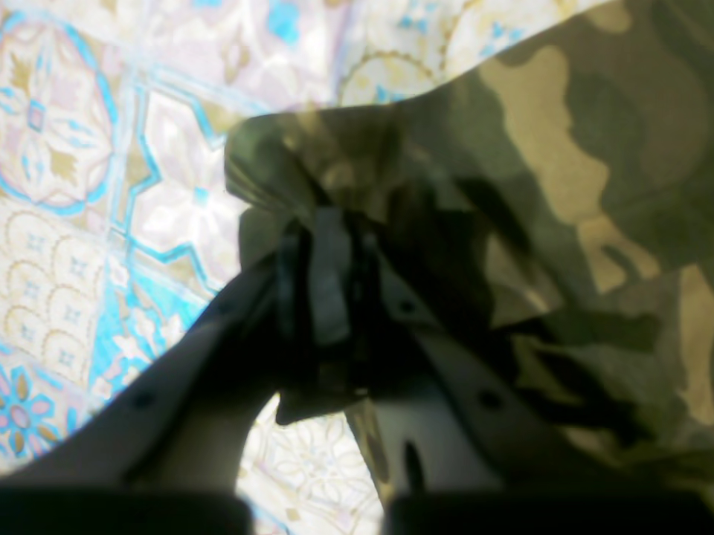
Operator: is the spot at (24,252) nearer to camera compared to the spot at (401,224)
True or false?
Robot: False.
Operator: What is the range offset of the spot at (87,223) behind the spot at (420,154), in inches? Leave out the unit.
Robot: 2.2
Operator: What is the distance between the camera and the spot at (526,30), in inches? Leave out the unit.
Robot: 4.8
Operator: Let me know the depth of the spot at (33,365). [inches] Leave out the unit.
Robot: 8.9
